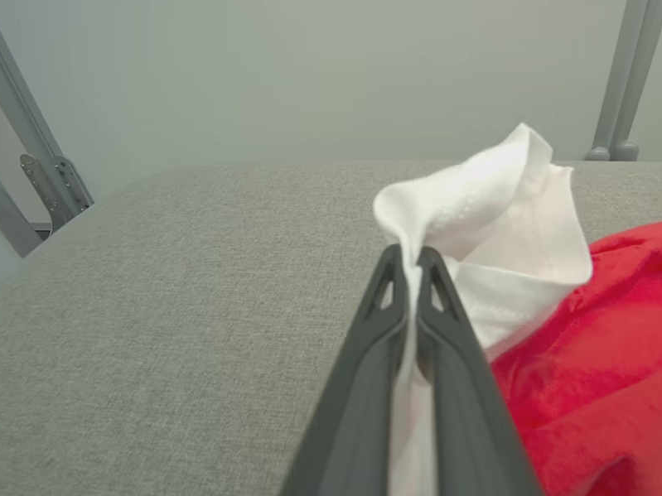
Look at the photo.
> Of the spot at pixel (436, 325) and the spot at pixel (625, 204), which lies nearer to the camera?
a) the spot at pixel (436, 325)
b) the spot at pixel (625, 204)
a
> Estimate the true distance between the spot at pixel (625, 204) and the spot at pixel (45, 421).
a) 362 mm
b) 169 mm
a
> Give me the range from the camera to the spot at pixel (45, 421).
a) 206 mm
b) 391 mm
a
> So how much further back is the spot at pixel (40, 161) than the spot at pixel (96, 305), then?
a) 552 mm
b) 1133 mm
a
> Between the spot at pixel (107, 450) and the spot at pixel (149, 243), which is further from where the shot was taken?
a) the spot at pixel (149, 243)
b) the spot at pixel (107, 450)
a
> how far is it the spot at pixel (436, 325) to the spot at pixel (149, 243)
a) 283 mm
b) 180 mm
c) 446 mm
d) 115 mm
a
